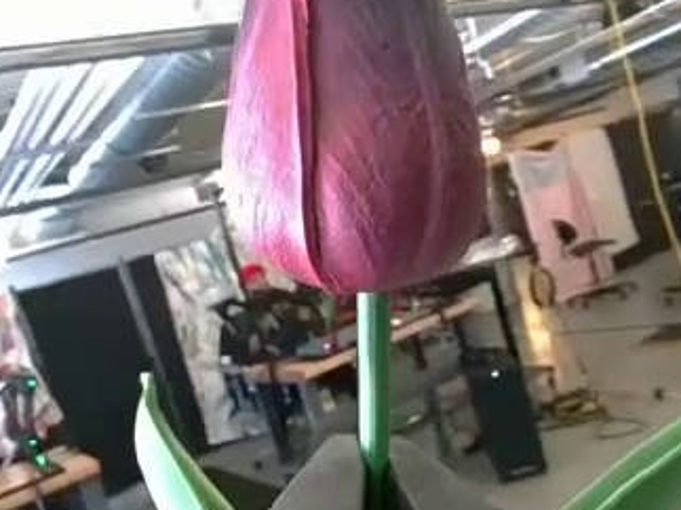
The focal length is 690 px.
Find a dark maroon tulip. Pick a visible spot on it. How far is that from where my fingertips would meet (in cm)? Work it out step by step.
Where the fingertips would meet: at (373, 473), depth ≈ 11.0 cm
Dark maroon tulip: at (348, 114), depth ≈ 8.3 cm
Forward = object depth - fingertip depth = 8.3 - 11.0 = -2.7 cm
Right of the fingertips ≈ -0.5 cm
Down from the fingertips ≈ -4.8 cm
Distance = sqrt(forward^2 + right^2 + down^2) = sqrt((-2.7)^2 + (-0.5)^2 + (-4.8)^2) = 5.5 cm
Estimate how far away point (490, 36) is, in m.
4.98
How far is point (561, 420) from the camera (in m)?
4.06
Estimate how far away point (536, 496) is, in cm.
321.5
